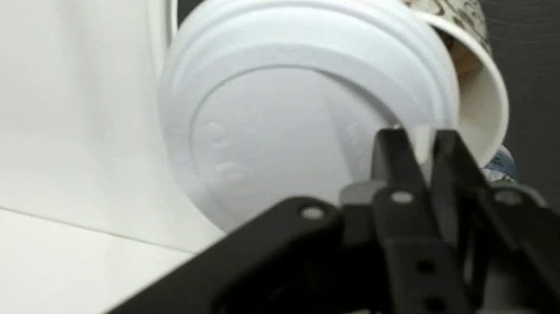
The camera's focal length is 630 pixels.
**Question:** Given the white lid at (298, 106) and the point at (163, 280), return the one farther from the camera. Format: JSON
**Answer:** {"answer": "white lid at (298, 106)"}

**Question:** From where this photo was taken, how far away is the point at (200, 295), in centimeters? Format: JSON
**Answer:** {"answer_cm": 9.9}

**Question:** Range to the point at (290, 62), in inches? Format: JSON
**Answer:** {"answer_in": 6.2}

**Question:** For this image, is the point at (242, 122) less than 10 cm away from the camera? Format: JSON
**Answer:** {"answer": false}

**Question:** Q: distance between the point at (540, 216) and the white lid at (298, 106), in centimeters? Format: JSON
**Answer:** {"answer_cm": 6.7}

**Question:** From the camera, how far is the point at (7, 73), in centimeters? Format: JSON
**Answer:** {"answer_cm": 45.7}

